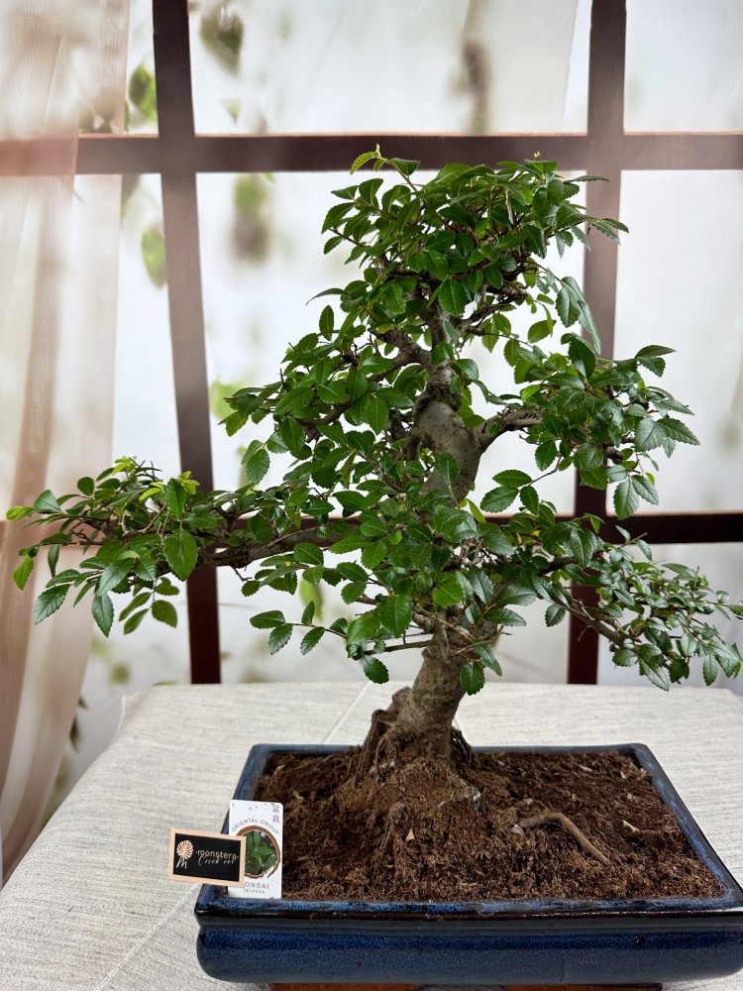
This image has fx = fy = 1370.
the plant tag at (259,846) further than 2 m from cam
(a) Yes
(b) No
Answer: b
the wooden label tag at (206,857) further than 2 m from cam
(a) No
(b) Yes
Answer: a
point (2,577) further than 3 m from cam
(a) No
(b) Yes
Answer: a
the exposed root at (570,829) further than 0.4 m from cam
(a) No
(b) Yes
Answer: b
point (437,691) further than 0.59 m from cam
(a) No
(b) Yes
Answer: b
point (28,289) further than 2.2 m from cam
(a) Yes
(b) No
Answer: b
